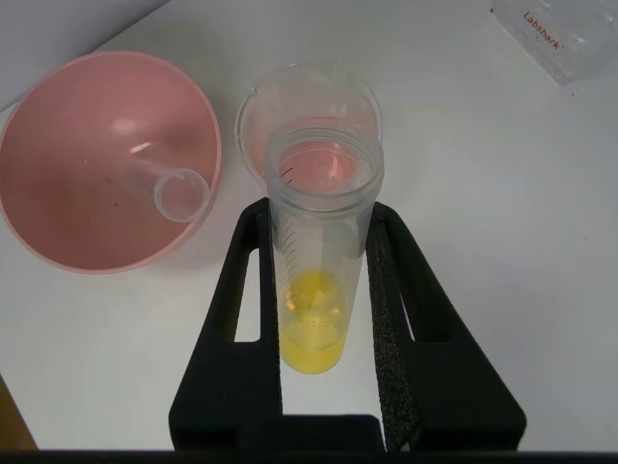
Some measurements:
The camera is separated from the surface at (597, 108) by 339mm.
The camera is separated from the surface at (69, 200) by 300mm.
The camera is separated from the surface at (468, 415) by 67mm.
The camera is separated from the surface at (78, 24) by 320mm.
